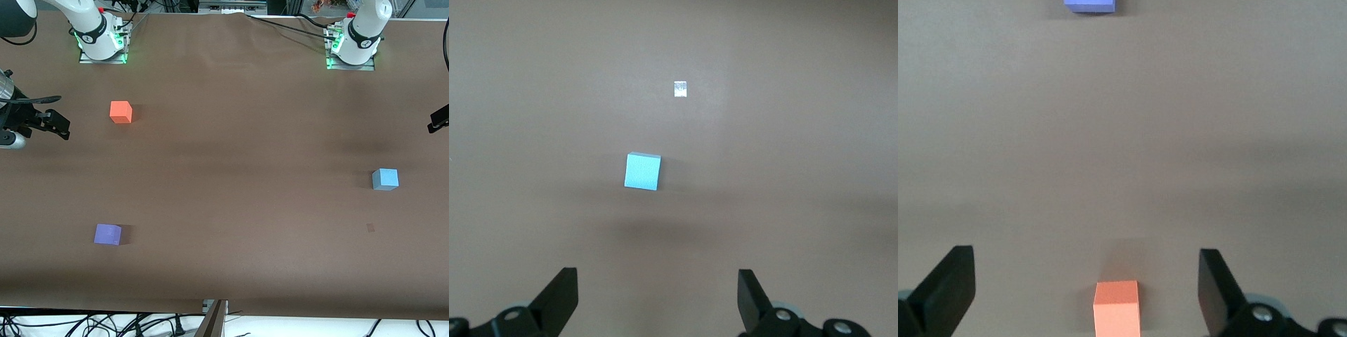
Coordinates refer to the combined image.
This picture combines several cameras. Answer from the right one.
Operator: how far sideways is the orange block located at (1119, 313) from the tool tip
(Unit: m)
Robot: Just about 0.019 m right.
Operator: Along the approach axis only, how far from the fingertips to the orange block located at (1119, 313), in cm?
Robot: Around 32.0 cm forward.
